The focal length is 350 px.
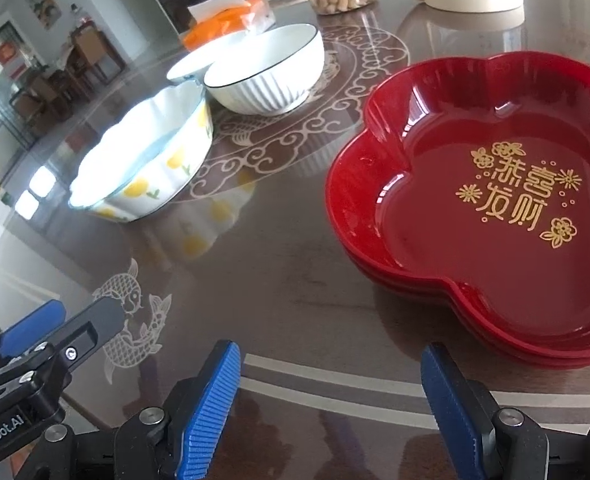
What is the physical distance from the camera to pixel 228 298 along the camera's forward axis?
208 millimetres

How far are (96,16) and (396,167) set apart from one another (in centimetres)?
480.5

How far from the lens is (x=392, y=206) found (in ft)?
0.550

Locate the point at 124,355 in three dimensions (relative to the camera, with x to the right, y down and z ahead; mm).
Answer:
(-123, 80, 217)

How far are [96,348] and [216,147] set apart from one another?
0.233 meters

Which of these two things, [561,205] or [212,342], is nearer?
[561,205]

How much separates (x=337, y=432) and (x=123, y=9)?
16.165ft

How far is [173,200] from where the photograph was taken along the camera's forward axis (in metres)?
0.297

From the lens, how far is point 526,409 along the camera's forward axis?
0.109 m

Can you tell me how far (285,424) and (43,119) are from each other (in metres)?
5.339

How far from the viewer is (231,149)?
306mm

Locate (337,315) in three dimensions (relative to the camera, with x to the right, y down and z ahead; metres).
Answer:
(0.021, 0.038, 0.173)

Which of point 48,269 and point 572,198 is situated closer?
point 572,198

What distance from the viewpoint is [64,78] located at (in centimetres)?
332.0

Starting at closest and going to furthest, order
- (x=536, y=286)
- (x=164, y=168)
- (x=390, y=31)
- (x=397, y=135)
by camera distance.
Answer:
(x=536, y=286)
(x=397, y=135)
(x=164, y=168)
(x=390, y=31)

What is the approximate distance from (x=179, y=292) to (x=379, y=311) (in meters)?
0.136

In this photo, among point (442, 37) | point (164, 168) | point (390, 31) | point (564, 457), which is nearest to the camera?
point (564, 457)

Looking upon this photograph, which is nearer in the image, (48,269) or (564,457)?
(564,457)

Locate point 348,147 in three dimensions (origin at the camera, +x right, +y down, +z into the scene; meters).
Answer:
(0.024, -0.044, 0.159)

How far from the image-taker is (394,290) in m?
0.123

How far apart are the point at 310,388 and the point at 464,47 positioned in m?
0.327

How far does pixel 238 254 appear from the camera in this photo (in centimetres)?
22.5

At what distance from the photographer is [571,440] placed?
0.057 meters
